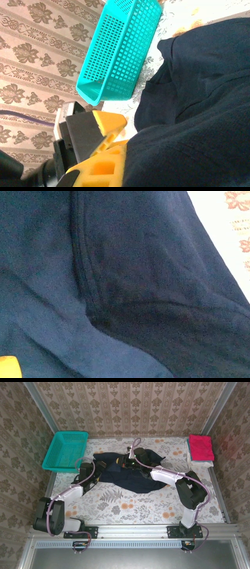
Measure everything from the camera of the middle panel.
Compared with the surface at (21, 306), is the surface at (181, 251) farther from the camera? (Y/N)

Y

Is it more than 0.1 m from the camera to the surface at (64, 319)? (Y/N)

Y

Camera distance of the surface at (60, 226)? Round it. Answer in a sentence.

The z-distance from the camera to the surface at (60, 226) is 0.17 m.

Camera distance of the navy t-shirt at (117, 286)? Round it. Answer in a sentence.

As far as I can tell, the navy t-shirt at (117, 286) is 0.19 m from the camera.

